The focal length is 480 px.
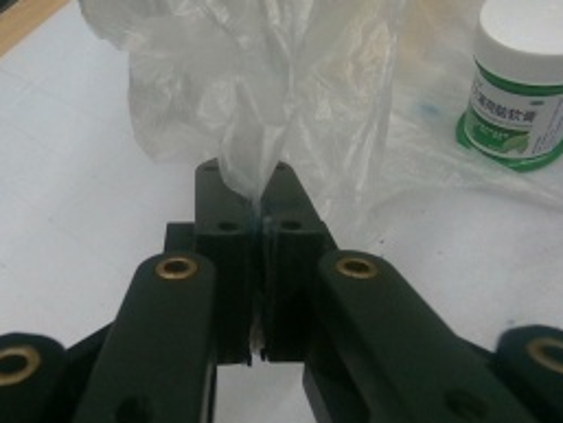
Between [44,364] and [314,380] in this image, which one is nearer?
[44,364]

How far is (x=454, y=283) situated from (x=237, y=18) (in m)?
0.113

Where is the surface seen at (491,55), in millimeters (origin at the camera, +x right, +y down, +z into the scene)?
(67, -50, 166)

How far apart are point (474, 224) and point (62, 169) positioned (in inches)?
7.51

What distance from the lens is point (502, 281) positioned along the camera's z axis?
0.558 feet

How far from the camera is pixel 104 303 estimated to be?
0.605 feet

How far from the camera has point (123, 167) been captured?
0.747 feet

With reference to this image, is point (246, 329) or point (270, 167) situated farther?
point (270, 167)

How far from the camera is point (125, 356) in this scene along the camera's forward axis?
0.057 metres

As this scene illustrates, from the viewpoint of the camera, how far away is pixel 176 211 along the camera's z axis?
0.207 meters

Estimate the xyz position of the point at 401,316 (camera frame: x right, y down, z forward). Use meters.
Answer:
(0.017, 0.015, 0.071)

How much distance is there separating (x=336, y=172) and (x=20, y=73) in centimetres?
24.1

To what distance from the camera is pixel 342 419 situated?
0.077 m

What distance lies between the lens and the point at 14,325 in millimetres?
183

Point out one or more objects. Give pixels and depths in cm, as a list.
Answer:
- jar (544, 69): 15.8 cm
- bag (255, 53): 14.4 cm

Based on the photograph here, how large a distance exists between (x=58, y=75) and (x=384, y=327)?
0.284 m

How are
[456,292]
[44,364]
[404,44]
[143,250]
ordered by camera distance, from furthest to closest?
1. [404,44]
2. [143,250]
3. [456,292]
4. [44,364]

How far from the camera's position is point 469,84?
0.741 ft
